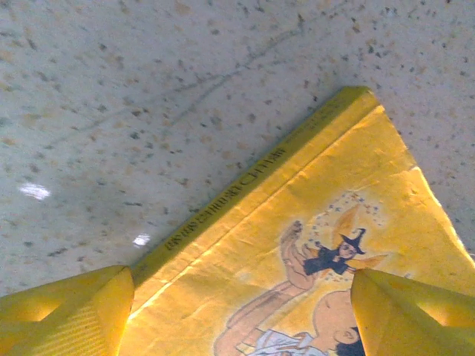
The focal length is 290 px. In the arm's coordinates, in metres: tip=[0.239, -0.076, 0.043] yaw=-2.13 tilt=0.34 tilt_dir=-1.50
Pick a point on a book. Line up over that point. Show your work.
Book: pixel (297, 222)
Spot straight below the gripper: (228, 255)
Offset right in the image ≈ 0.028 m
Offset up in the image ≈ 0.010 m
Image right, in the arm's axes = (cos(yaw), sin(yaw)) = (cos(-2.13), sin(-2.13)) = (-0.531, -0.848)
Image up, in the arm's axes = (-sin(yaw), cos(yaw)) = (0.848, -0.531)
Move = offset right × image right + offset up × image up = 0.028 × (-0.531, -0.848) + 0.010 × (0.848, -0.531) = (-0.006, -0.029) m
Goal = tip + move = (0.239, -0.076) + (-0.006, -0.029) = (0.233, -0.105) m
Distance to move = √((-0.006)² + (-0.029)²) = 0.030 m
Lined up already (within 0.02 m)? 0.030 ≥ 0.02, so no
